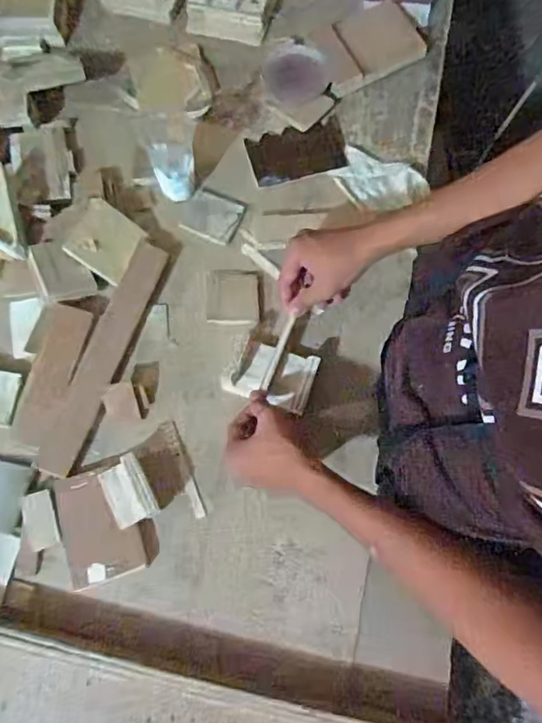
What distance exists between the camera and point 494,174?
0.459 m

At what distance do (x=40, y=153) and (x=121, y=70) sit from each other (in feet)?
0.674

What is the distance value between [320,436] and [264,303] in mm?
188

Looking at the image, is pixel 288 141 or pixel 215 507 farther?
pixel 288 141

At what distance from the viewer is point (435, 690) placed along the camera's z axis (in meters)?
0.522

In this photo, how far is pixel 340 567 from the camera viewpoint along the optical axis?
571mm

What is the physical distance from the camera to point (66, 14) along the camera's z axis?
2.644ft

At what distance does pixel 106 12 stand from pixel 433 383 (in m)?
0.812

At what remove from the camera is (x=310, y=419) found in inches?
24.26

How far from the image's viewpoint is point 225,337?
0.639m

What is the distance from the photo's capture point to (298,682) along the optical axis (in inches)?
20.14

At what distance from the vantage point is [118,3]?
0.812m

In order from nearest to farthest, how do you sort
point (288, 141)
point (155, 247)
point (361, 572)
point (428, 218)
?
point (428, 218), point (361, 572), point (155, 247), point (288, 141)

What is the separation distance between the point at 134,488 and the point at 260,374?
0.198m

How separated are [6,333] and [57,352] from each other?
0.292ft

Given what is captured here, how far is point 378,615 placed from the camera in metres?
0.555

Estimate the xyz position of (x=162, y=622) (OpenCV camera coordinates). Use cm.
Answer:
(-12.0, 28.8, 54.4)

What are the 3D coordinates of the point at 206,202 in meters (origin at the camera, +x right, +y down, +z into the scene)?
(-0.088, -0.216, 0.691)

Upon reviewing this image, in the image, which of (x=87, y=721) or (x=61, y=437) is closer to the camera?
(x=87, y=721)

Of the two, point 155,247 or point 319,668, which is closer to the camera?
point 319,668

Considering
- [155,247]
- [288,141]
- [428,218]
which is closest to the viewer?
[428,218]

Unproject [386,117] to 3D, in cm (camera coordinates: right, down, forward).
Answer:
(17.0, -35.8, 75.7)

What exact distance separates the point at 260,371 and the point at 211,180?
0.305 metres
